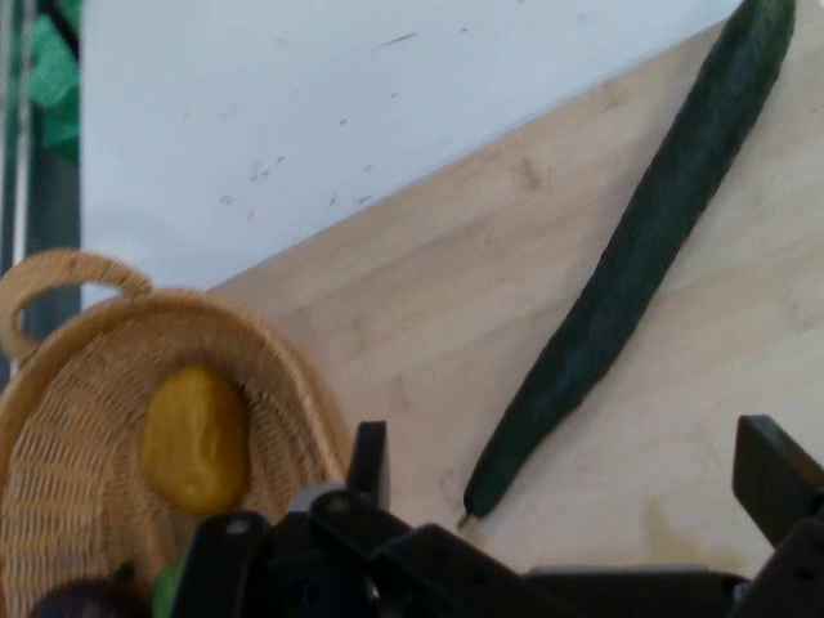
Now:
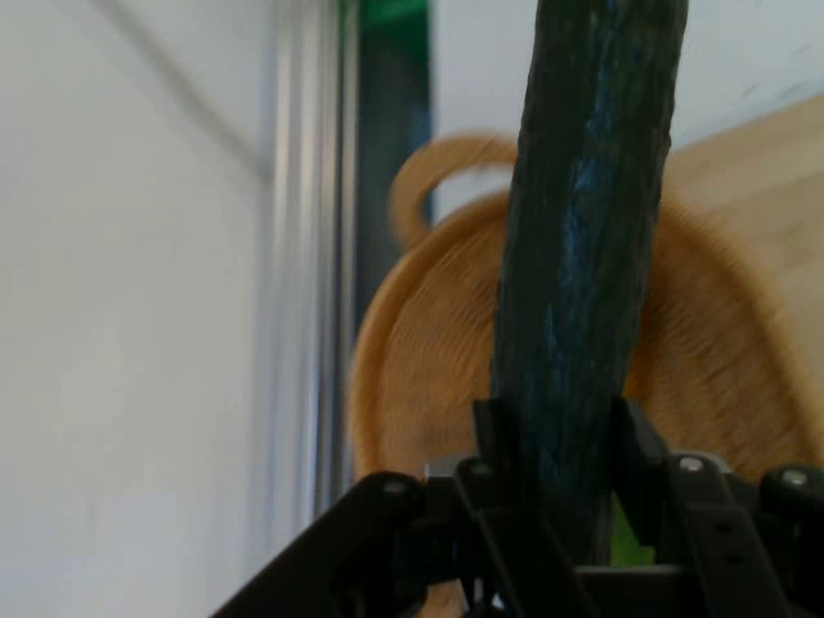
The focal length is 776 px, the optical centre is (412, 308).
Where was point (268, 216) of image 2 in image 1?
out of view
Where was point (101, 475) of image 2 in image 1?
out of view
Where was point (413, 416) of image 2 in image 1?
[42, 533]
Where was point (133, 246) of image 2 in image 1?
out of view
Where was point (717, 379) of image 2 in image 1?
[305, 458]
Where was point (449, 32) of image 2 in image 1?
[89, 161]
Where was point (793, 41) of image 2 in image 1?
[357, 166]
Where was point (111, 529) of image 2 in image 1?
out of view
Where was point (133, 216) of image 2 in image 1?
out of view
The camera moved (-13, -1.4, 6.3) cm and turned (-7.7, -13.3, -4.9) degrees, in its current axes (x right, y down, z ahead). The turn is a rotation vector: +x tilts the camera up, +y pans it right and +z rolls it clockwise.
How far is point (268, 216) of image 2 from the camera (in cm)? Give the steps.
Same point in image 1: out of view, so can't triangulate
Depth: about 69.7 cm
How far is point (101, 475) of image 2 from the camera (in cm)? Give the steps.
Same point in image 1: out of view, so can't triangulate
Depth: about 54.1 cm
